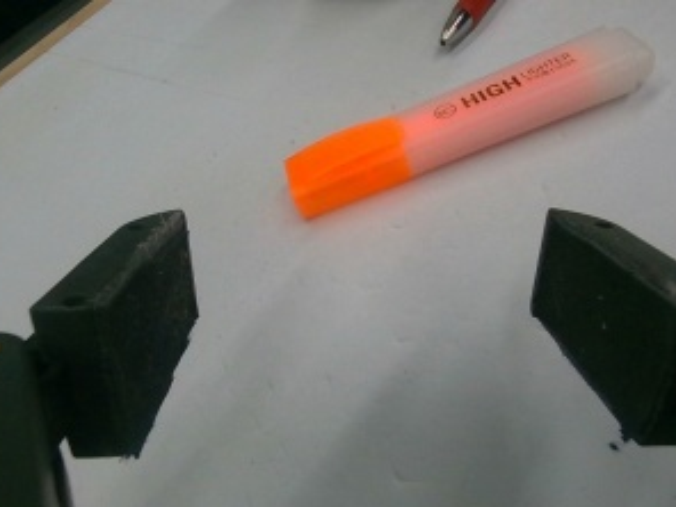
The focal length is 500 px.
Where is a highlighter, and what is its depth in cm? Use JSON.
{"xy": [583, 74], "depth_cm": 15.3}
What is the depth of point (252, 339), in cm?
15.1
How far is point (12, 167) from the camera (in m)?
0.263
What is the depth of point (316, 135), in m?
0.199
